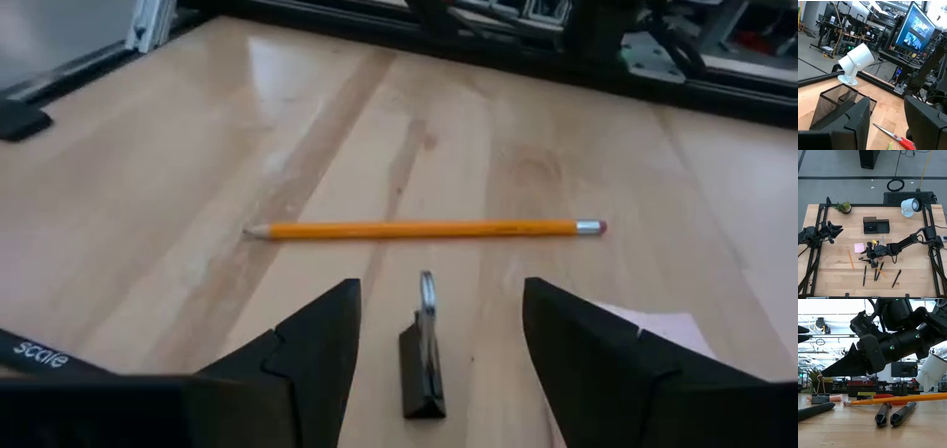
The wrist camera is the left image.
- Relative to the gripper, how far over to the left or right is the small black binder clip at (x=423, y=355)?
- 2 millimetres left
- How far must you still advance to be level with the orange pencil at (x=425, y=229)?
(A) 19 millimetres
(B) 43 millimetres
(C) 93 millimetres
(D) 205 millimetres
- C
- What up/down adjustment of the end effector, in its own frame, centers it on the small black binder clip at (x=423, y=355)?
(A) 39 millimetres down
(B) 39 millimetres up
- A
- How much further along its pointing direction must the tool tip go to reach the level of the small black binder clip at (x=423, y=355)?
(A) 24 millimetres
(B) 48 millimetres
- A
- With a tolerance of 7 millimetres, is the gripper pointed at the orange pencil at (x=425, y=229)?
(A) No
(B) Yes
- A
